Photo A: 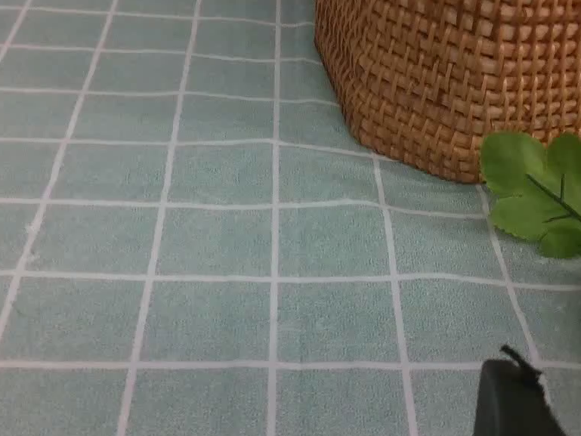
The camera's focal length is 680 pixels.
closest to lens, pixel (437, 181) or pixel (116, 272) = pixel (116, 272)
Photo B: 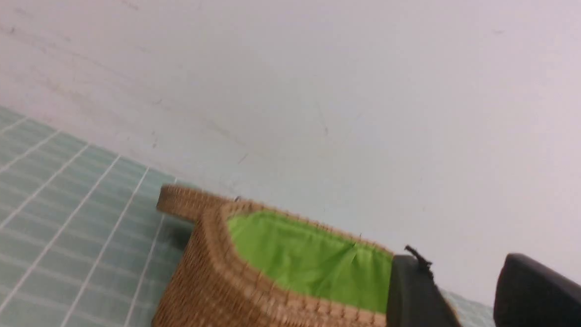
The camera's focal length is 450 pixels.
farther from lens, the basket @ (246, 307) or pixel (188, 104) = pixel (188, 104)
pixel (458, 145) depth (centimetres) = 74
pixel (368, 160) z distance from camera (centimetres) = 74
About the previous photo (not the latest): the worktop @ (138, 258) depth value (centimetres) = 27
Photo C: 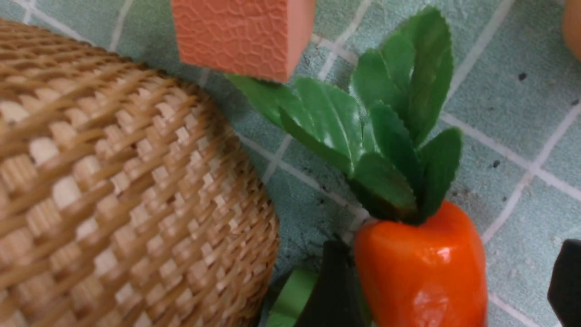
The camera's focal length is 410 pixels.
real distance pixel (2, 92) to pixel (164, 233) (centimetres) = 4
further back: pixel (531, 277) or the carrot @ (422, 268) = pixel (531, 277)
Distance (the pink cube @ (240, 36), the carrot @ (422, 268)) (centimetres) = 8
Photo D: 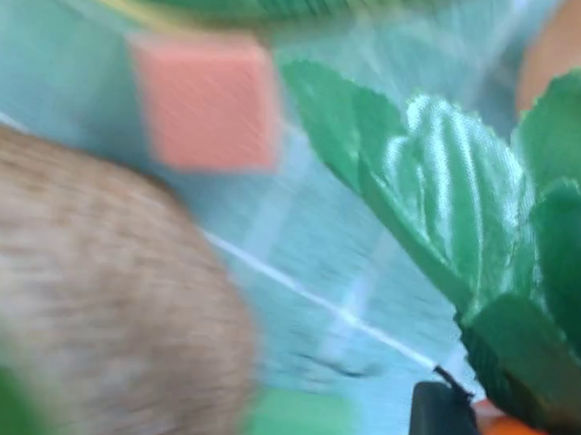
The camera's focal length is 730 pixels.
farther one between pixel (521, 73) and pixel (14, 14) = pixel (14, 14)
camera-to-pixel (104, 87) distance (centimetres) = 25
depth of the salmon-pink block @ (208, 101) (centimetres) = 21
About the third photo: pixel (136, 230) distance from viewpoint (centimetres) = 9
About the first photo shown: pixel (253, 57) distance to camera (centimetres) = 38
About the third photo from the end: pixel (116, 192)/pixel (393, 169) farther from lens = pixel (393, 169)
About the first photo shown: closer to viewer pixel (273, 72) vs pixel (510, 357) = pixel (510, 357)
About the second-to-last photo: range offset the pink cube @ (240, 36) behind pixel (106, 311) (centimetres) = 3
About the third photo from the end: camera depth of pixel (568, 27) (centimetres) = 69
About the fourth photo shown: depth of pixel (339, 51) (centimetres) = 24
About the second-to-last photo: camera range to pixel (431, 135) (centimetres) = 14
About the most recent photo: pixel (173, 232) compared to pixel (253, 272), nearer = pixel (173, 232)
